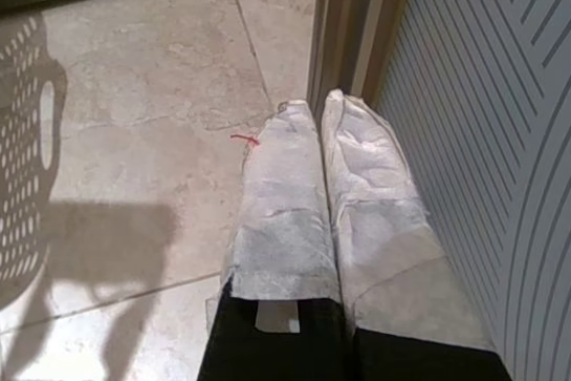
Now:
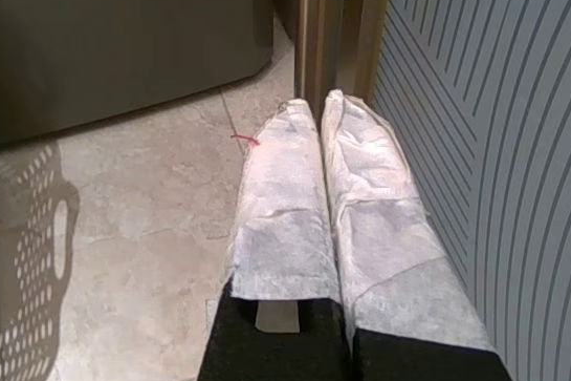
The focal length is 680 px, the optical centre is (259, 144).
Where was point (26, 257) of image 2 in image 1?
[11, 144]
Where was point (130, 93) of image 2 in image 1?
out of view
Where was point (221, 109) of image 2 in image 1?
out of view
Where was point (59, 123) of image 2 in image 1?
out of view
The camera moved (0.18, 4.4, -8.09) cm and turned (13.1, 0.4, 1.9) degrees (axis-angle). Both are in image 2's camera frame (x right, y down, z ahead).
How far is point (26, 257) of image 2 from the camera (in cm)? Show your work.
Same point in image 1: (11, 144)
Lens distortion: small
With the camera's turn undone = (11, 144) rotated by (-13.1, -0.4, -1.9) degrees = (1, 311)
Shift in y = 311 − 257 = 54 px
Pixels from centre = 311 − 144 = 167 px
Depth = (focal length × move down − pixels from centre × move ahead) / shift = (680 × 4.4 − 167 × (-8.09)) / 54 = (2992 − (-1351.03)) / 54 = 4343.03 / 54 = 80.4 cm
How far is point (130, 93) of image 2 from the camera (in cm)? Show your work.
Same point in image 1: out of view, so can't triangulate
Depth ≈ 89.7 cm
